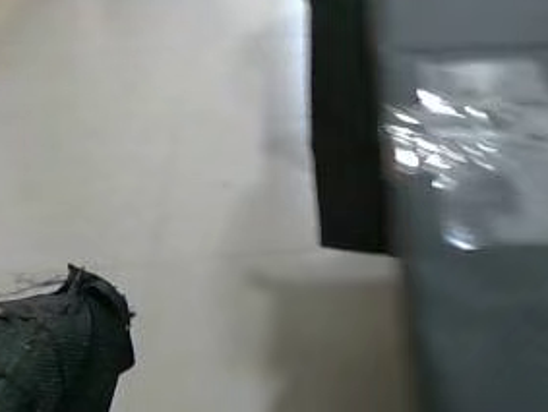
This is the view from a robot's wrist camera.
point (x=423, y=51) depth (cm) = 37.8
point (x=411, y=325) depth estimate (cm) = 22.8
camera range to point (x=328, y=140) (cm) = 96.9
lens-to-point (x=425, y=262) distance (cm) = 24.3
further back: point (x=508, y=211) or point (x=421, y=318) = point (x=508, y=211)
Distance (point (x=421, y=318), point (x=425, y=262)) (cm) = 2.5
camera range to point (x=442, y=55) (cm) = 37.1
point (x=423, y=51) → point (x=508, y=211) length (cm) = 14.3
